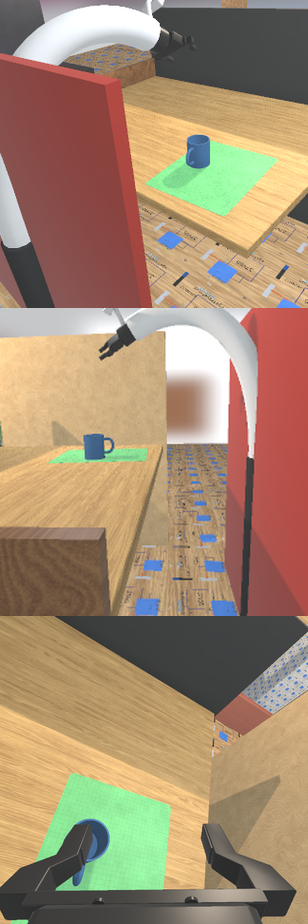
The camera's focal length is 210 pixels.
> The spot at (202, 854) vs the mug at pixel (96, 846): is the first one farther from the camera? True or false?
true
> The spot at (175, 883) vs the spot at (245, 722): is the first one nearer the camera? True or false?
true
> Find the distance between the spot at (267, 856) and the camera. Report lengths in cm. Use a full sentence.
In this image, the depth of the spot at (267, 856) is roughly 61.7 cm.
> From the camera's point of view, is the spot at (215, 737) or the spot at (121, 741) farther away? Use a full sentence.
Comparing how far the spot at (121, 741) and the spot at (215, 737) are from the camera, the farther is the spot at (215, 737).
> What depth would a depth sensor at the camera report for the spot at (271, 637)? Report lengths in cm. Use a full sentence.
From the lens, the spot at (271, 637) is about 61.5 cm away.
